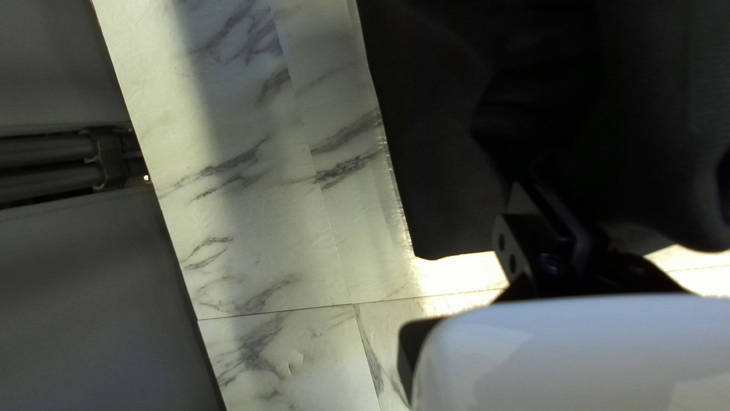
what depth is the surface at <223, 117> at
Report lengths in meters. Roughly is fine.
0.32
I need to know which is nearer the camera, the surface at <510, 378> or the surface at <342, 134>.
surface at <510, 378>
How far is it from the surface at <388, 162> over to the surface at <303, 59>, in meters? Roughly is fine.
0.09
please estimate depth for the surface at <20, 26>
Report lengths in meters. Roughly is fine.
0.30
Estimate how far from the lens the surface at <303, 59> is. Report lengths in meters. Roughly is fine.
0.29
